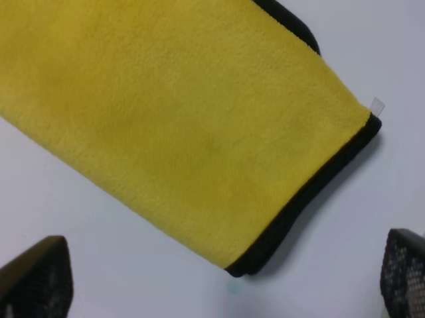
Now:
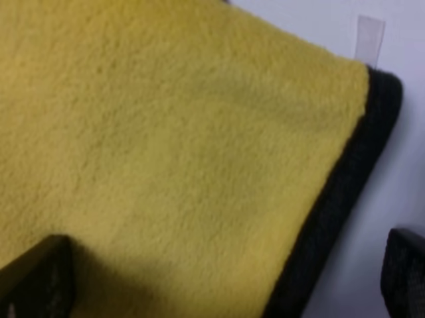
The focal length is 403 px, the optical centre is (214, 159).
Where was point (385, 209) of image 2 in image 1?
[353, 188]
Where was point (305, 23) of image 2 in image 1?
[350, 90]
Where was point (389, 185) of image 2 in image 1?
[359, 177]
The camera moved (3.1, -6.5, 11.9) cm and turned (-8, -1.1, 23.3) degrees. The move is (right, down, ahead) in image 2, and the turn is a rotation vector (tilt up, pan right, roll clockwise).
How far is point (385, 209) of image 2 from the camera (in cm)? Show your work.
Same point in image 1: (353, 188)
Lens distortion: small
Corrected for the turn = (353, 188) rotated by (8, 1.1, -23.3) degrees = (352, 73)
Disparity in y = 73 − 209 = -136 px
Pixels from centre = 73 − 159 = -86 px
Depth = (focal length × move down − pixels from centre × move ahead) ÷ disparity = (403 × (-6.5) − (-86) × 11.9) ÷ (-136) = (-2619.5 − (-1023.4)) ÷ (-136) = -1596.1 ÷ (-136) = 11.7 cm
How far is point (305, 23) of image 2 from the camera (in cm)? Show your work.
Same point in image 1: (350, 90)
Lens distortion: small
Corrected for the turn = (350, 90) rotated by (8, 1.1, -23.3) degrees = (313, -22)
Disparity in y = -22 − 23 = -45 px
Pixels from centre = -22 − 159 = -181 px
Depth = (focal length × move down − pixels from centre × move ahead) ÷ disparity = (403 × (-6.5) − (-181) × 11.9) ÷ (-45) = (-2619.5 − (-2153.9)) ÷ (-45) = -465.6 ÷ (-45) = 10.3 cm
